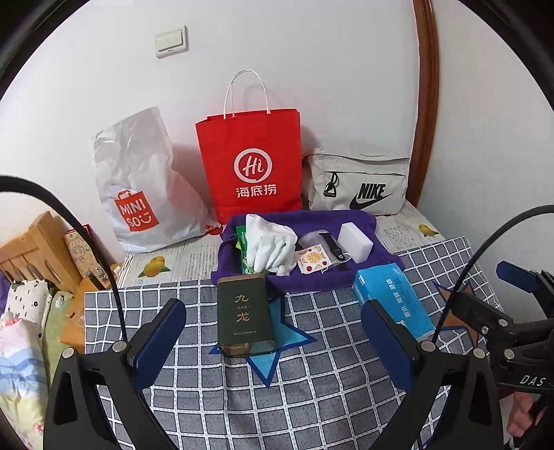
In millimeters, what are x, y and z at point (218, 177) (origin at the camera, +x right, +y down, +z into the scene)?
(-129, -148, 473)

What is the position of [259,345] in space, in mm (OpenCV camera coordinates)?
(-19, 146, 272)

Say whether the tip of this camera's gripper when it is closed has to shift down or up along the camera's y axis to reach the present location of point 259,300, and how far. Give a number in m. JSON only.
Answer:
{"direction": "down", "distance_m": 0.055}

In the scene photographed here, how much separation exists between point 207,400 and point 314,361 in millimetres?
173

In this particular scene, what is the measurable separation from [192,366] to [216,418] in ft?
0.314

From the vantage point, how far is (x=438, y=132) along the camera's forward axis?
1.679ft

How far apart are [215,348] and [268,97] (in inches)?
23.41

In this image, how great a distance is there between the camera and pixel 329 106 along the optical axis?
1.707 ft

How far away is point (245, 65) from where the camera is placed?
41.4 cm

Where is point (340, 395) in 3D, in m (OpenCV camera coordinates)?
(0.098, 0.224, 0.237)

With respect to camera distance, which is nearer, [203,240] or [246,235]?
[246,235]

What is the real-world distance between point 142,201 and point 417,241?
0.665 metres

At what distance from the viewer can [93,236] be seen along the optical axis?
62.0cm

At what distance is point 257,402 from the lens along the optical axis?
0.780ft

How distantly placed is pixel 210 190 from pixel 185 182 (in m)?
0.067

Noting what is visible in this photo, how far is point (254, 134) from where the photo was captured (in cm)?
41.5

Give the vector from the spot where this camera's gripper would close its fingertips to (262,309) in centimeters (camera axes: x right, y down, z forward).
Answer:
(-1.5, 6.5, 16.7)

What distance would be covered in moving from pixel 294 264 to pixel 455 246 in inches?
17.69

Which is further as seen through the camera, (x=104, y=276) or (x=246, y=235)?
(x=104, y=276)

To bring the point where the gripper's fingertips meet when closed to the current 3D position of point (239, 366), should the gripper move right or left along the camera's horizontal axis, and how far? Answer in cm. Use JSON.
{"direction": "left", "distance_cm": 5.2}

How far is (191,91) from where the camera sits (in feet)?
1.413

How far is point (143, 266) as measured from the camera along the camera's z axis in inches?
17.61

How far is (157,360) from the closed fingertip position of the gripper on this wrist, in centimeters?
7.9

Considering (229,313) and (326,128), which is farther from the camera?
(326,128)

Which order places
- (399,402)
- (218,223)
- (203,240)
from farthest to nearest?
1. (218,223)
2. (203,240)
3. (399,402)

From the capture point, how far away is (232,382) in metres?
0.262

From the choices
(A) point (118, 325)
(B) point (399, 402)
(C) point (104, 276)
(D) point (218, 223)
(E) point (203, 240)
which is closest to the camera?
(B) point (399, 402)
